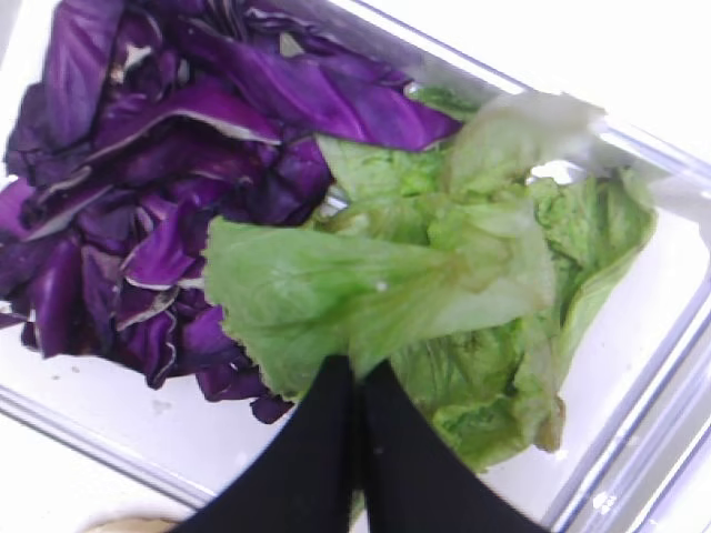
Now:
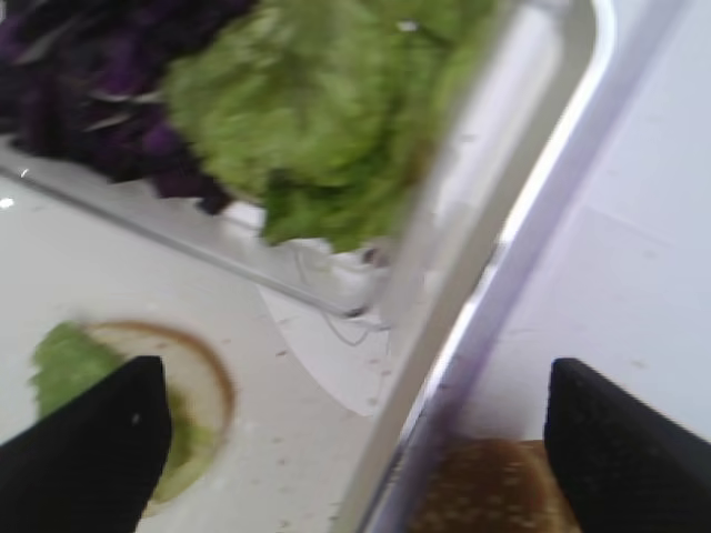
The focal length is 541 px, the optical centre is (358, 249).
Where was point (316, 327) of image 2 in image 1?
out of view
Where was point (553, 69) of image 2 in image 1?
out of view
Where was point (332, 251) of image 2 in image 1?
hidden
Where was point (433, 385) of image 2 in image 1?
out of view
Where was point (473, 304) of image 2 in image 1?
out of view
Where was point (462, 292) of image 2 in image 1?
out of view
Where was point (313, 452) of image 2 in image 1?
out of view
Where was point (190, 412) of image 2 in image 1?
out of view
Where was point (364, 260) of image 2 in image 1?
hidden
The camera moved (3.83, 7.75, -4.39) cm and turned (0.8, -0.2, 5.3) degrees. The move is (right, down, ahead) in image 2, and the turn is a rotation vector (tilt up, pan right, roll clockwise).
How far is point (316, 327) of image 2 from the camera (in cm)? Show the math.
Match in image 1: out of view, so can't triangulate
Depth ≈ 24.2 cm
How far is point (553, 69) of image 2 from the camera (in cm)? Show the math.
Match in image 1: out of view, so can't triangulate
Depth ≈ 21.4 cm
